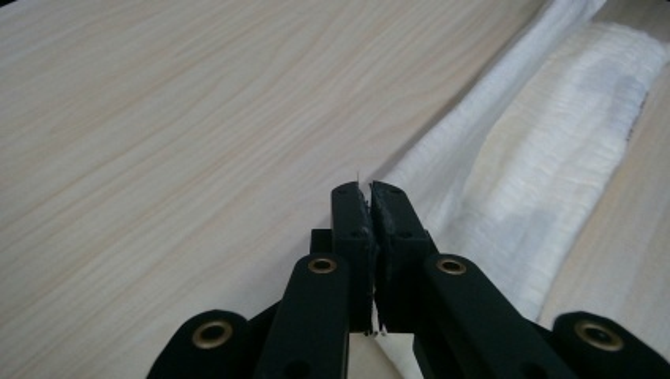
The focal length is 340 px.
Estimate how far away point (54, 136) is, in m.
0.223
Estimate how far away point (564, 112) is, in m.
0.216
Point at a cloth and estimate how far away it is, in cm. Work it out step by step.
Pixel: (503, 174)
Edges: (476, 86), (604, 187)
Size in pixels = sqrt((604 - 476)^2 + (187 - 86)^2) = 163 px
Physical size: about 9.3 cm
Distance = focal length * physical size / size in pixels = 340 * 9.3 / 163 = 19.4 cm
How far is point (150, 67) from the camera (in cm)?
25.6
